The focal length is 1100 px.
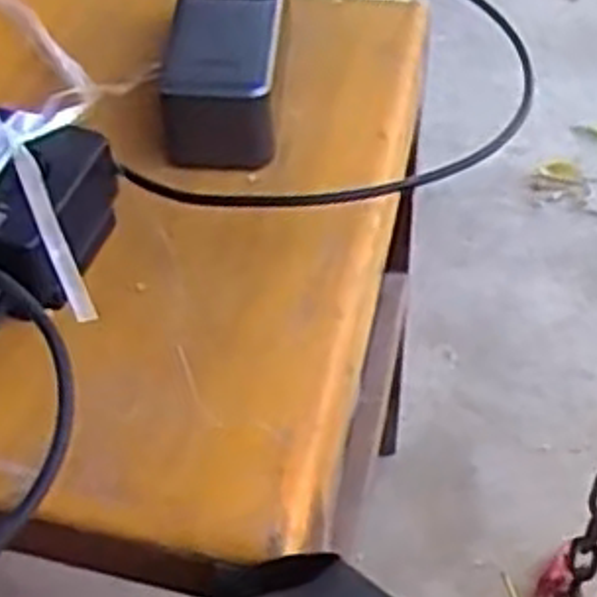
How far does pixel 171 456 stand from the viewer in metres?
0.444

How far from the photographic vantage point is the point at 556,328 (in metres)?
1.040

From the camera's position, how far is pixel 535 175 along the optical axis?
3.848ft

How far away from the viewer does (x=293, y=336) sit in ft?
1.576

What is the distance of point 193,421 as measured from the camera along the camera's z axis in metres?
0.454

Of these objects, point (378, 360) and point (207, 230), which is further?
point (378, 360)

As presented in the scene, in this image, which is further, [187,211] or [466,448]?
[466,448]

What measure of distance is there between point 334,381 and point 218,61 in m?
0.166

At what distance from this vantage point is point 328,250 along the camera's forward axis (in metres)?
0.516

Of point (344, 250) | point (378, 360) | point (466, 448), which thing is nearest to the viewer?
point (344, 250)

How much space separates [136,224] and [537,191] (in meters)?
0.722

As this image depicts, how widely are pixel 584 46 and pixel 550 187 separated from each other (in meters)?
0.254

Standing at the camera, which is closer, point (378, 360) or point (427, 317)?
point (378, 360)

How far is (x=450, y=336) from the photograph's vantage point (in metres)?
1.022

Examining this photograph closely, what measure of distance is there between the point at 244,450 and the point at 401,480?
496mm

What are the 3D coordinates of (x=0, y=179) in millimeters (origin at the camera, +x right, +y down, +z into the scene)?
(-127, -51, 480)

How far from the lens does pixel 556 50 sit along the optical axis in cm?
129.9

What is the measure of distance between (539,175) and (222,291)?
74.2 centimetres

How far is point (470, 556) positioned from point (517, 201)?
16.67 inches

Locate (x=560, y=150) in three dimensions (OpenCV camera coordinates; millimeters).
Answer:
(290, -163, 1196)

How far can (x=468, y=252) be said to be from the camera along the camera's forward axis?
3.622 feet

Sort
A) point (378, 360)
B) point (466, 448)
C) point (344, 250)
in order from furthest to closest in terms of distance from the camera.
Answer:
1. point (466, 448)
2. point (378, 360)
3. point (344, 250)

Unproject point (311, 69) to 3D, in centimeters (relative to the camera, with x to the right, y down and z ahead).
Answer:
(0.7, -12.2, 58.9)
